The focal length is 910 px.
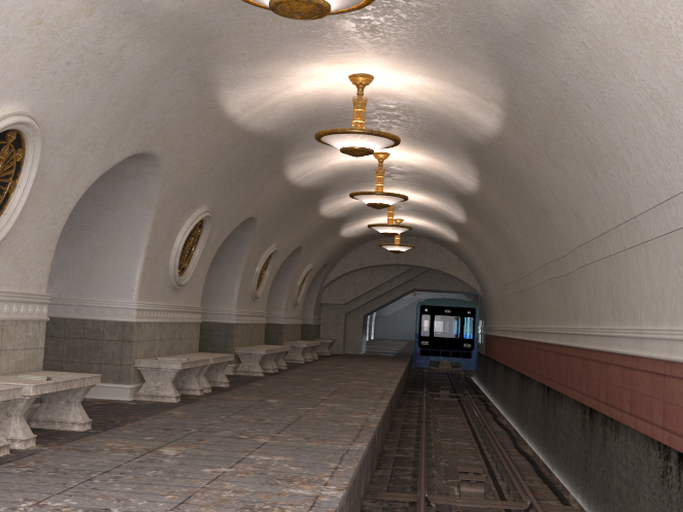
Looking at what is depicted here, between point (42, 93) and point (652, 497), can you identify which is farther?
point (652, 497)

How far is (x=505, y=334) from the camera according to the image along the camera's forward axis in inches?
886

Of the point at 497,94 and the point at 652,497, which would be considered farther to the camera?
the point at 497,94

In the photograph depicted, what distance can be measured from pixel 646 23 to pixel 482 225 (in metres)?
13.3

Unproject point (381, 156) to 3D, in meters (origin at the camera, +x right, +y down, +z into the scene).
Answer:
(0.68, -1.69, 15.42)

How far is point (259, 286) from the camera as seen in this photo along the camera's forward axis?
19.4 metres

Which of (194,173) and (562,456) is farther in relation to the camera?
(562,456)

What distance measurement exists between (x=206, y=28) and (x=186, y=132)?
2.32 m

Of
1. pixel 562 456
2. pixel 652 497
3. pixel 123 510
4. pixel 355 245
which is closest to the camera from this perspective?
pixel 123 510

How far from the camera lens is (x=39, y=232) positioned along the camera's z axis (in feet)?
27.4

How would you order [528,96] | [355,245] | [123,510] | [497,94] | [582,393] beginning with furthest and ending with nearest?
[355,245] > [582,393] > [497,94] > [528,96] > [123,510]

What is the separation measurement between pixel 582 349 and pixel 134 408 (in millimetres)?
5501

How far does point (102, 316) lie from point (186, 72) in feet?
12.7

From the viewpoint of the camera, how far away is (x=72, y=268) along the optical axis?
1156 cm

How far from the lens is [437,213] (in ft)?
72.2

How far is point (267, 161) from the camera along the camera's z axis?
13717mm

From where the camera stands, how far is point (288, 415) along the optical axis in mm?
10674

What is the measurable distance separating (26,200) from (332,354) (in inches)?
903

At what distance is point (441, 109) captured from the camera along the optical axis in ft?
37.8

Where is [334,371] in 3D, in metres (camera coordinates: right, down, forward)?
(-0.16, 2.58, 20.49)

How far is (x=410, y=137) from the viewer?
13.9 m

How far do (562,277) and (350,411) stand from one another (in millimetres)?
3585

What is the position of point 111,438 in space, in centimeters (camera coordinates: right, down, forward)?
(-200, 159, 799)
